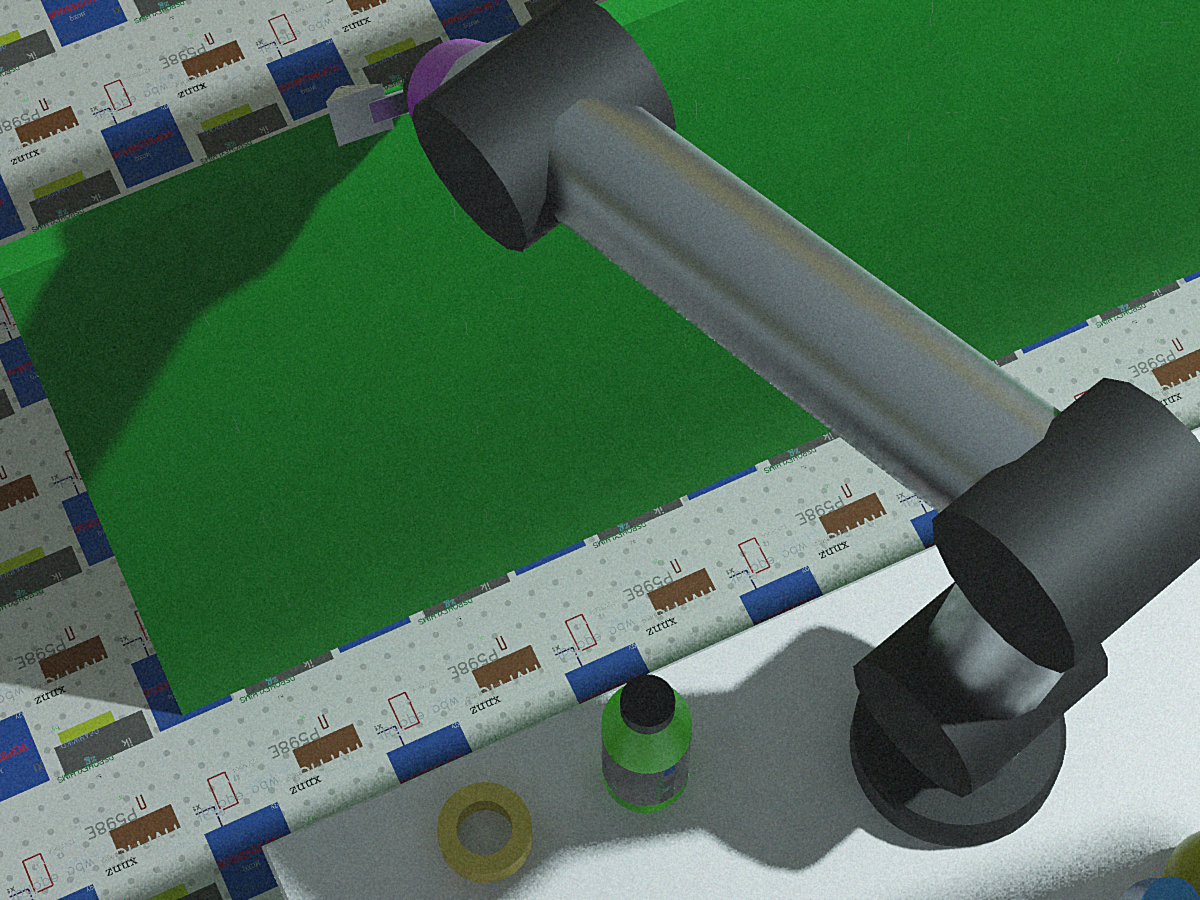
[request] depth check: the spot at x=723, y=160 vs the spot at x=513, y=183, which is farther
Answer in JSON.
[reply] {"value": "spot at x=723, y=160"}
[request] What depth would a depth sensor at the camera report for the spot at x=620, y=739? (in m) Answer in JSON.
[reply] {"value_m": 1.62}
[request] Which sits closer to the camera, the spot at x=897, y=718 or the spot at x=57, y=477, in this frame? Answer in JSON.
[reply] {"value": "spot at x=897, y=718"}
